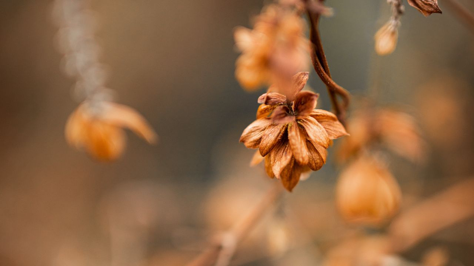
1. is the dried seed pod at (367,193) over 34 mm wide
no
2. Width across the curled petal at (128,120), please.
5 mm
3. What is the depth value of the dried seed pod at (367,193)?
116 mm
